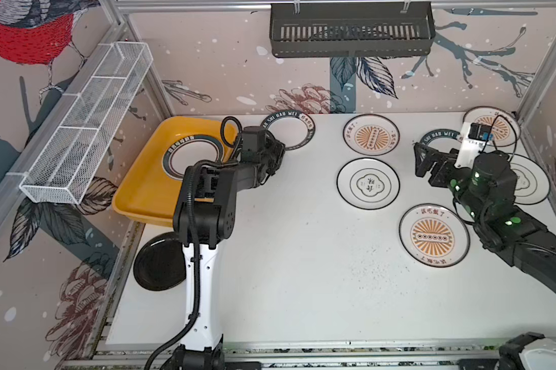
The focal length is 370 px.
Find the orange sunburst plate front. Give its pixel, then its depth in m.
(434, 234), 0.951 m
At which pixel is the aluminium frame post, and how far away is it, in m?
(135, 34), 1.012 m
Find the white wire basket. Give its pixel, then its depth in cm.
(70, 153), 73.5 cm
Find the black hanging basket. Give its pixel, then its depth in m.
(326, 33), 1.074 m
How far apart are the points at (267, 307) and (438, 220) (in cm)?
48.3
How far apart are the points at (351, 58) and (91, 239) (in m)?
0.829
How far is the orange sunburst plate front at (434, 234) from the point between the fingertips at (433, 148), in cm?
26.9
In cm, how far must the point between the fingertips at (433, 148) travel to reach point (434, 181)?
11.1
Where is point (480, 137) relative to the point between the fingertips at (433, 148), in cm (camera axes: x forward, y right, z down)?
-12.6, 5.1, -1.9
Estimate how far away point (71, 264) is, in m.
0.830
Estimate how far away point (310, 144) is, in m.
1.151
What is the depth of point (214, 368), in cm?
65.8
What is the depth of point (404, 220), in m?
0.971
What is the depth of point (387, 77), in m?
1.170
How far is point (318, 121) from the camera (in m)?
1.231
